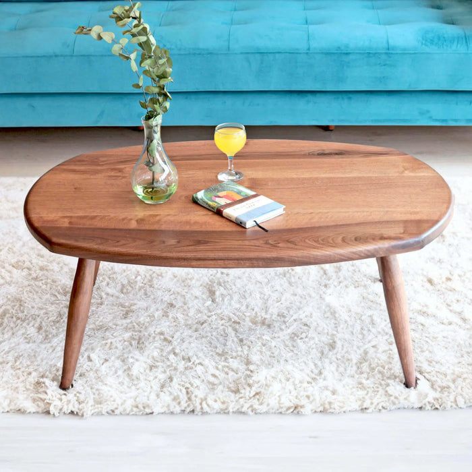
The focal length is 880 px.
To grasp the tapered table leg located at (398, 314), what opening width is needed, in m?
0.04
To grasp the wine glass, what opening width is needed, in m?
0.06
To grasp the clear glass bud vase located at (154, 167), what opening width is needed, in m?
0.09
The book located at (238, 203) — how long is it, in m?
0.20
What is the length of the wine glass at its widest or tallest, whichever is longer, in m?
0.14
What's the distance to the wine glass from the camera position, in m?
2.12
